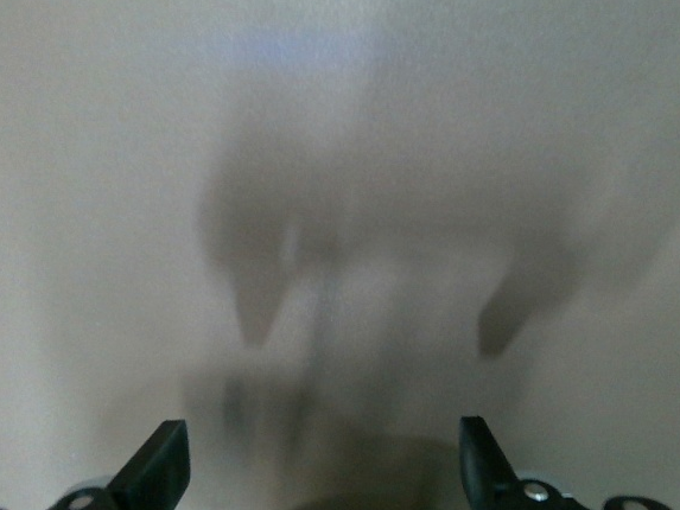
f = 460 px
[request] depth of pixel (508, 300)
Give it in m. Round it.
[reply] 0.16 m
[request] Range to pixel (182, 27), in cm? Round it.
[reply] 14 cm
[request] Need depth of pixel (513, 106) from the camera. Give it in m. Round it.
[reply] 0.14 m
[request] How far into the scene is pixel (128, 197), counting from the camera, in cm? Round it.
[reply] 17 cm
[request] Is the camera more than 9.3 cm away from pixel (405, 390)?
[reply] yes
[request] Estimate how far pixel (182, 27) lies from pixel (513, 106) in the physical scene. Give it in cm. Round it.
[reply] 11 cm
